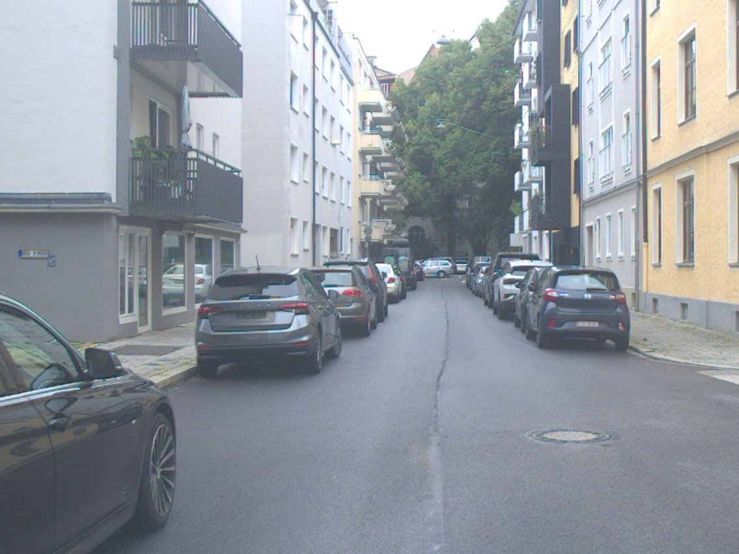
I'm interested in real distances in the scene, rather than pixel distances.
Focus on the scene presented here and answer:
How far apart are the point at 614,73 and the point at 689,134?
1054 centimetres

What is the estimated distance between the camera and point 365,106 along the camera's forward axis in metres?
70.3

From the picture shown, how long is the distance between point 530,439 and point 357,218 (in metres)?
58.9

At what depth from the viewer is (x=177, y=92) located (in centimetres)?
2383

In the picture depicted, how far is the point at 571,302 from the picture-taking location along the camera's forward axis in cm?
1928

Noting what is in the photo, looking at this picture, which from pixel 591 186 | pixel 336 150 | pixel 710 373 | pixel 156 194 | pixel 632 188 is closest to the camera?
pixel 710 373

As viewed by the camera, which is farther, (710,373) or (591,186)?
(591,186)

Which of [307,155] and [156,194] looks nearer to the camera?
[156,194]

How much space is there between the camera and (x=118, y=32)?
2001cm

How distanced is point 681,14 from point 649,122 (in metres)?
4.32

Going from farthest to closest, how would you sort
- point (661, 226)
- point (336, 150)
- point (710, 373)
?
point (336, 150) > point (661, 226) > point (710, 373)

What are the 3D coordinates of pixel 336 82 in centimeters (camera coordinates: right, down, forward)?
(-179, -1004, 5792)

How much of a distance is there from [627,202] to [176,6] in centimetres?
1570

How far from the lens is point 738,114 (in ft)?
68.9

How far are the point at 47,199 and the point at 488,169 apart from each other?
59.4 metres

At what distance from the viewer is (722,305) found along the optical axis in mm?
22218

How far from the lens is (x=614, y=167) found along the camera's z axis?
35.4 meters

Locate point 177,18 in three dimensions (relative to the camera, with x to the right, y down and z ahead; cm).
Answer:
(-437, -563, 2462)

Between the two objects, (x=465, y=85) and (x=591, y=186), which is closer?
(x=591, y=186)

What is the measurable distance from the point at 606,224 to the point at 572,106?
1090 cm

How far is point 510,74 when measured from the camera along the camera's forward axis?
67881mm

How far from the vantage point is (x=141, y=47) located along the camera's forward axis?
21653mm

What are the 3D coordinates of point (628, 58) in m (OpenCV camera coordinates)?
(8.06, -6.50, 32.72)
